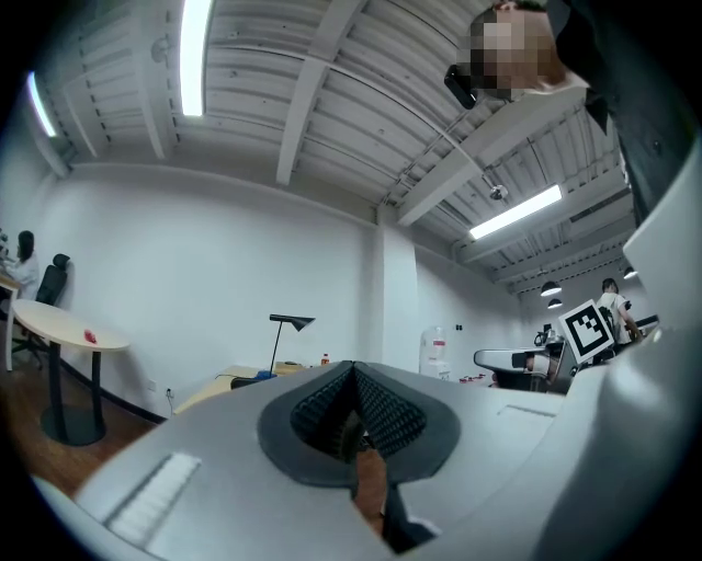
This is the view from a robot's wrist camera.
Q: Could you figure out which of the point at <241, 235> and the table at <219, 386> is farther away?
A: point at <241, 235>
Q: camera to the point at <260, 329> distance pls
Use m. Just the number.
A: 1.421
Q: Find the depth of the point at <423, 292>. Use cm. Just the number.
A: 246.9
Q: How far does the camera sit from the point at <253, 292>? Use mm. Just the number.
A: 1483
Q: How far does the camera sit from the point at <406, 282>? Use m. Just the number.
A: 2.027
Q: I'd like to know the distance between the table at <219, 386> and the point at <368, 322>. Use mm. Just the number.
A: 1569
